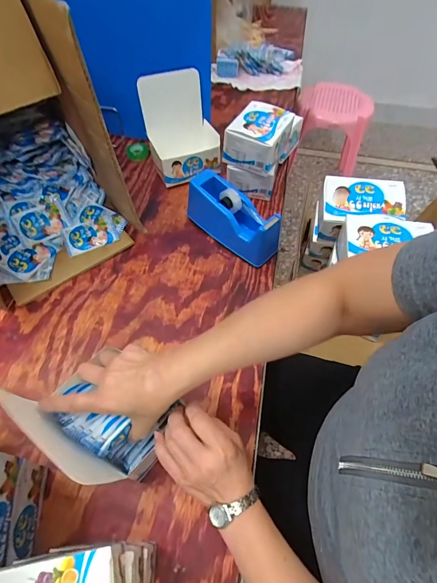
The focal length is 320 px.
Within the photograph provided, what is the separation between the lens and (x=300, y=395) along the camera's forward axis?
630 millimetres

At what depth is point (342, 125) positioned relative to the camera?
1451 mm

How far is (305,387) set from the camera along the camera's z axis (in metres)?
0.632

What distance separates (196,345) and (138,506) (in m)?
0.249

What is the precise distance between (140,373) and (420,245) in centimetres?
29.7

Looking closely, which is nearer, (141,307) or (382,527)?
(382,527)

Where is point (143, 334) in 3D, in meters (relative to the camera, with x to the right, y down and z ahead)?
(-0.130, 0.074, 0.567)

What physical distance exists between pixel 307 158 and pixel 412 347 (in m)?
2.060

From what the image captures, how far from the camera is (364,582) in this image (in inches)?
8.07

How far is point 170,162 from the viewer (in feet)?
2.426

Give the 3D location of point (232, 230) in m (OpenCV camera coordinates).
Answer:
(0.027, -0.118, 0.634)

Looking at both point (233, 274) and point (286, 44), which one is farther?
point (286, 44)

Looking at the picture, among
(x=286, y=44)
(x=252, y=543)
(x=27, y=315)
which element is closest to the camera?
(x=252, y=543)

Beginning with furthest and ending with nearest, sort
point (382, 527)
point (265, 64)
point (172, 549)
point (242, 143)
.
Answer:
1. point (265, 64)
2. point (242, 143)
3. point (172, 549)
4. point (382, 527)

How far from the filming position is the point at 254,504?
1.141 ft

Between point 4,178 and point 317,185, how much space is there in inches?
63.25

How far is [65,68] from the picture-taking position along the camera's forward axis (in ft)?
1.550

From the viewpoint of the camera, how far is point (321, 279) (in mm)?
323

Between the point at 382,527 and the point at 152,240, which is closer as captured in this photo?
the point at 382,527

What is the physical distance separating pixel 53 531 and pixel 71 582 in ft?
0.754

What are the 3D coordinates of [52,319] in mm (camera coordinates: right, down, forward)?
(-299, 50, 585)

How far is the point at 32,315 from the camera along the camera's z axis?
1.932ft

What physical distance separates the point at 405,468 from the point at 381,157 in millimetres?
2193
